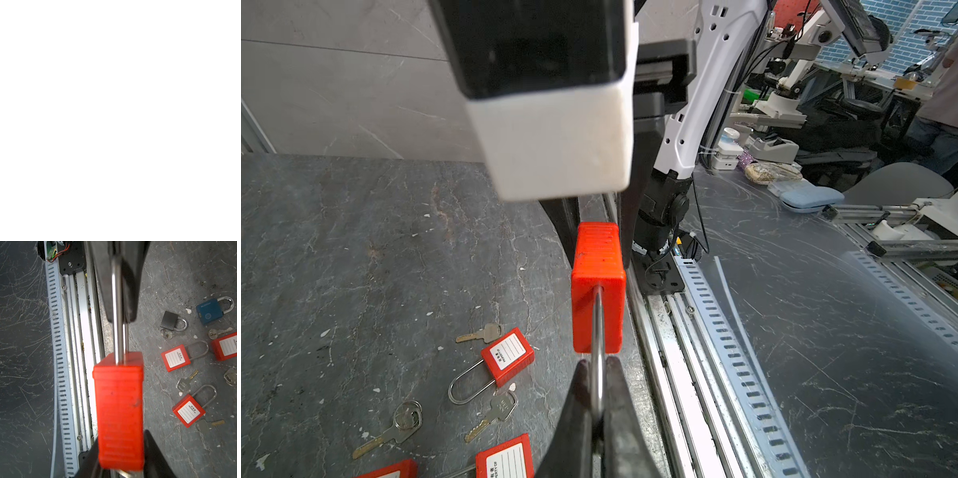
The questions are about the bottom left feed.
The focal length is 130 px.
Input: Is the keys at pixel (233,374) inside 100 millimetres of the manipulator's finger tips? True or false?
Output: False
